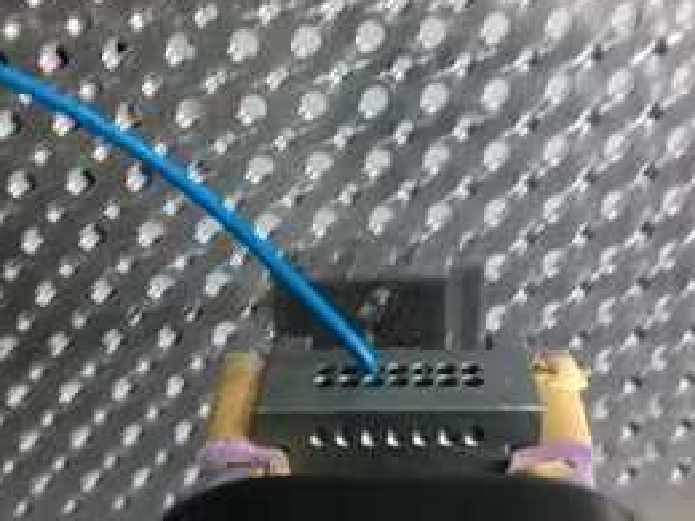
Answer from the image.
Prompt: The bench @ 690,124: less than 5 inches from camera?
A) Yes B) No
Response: B

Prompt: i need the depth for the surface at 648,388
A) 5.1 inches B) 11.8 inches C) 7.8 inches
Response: B

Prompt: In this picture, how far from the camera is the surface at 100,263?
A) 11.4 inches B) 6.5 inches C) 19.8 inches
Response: A

